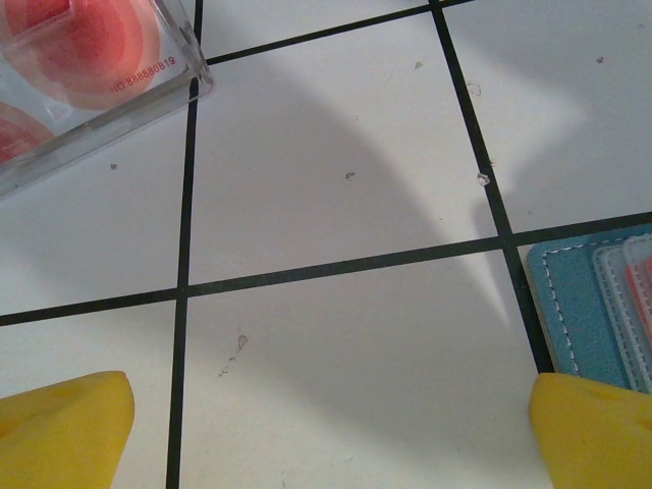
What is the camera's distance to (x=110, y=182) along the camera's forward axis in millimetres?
153

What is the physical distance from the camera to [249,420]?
10.9cm

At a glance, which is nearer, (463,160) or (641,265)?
(641,265)

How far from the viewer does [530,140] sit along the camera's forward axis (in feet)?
0.406

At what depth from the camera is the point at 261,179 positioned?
13.9 cm

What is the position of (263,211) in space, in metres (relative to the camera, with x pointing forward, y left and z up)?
(0.134, 0.020, 0.012)

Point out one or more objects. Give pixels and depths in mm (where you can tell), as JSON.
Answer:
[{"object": "clear box", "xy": [91, 92]}, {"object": "white tiled table", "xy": [336, 205], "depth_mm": 129}]

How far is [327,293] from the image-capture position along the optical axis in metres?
0.119

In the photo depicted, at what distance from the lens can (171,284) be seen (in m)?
0.130

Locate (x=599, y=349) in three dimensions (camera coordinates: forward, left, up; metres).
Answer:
(0.093, -0.064, -0.024)

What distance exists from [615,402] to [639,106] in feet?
0.308

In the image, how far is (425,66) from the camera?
5.65 inches

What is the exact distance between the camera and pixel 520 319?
105 mm

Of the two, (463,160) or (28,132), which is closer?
(463,160)

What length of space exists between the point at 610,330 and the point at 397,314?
0.050 m

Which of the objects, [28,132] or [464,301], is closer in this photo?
[464,301]

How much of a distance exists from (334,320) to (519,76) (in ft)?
0.333

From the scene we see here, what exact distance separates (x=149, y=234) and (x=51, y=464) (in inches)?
3.29
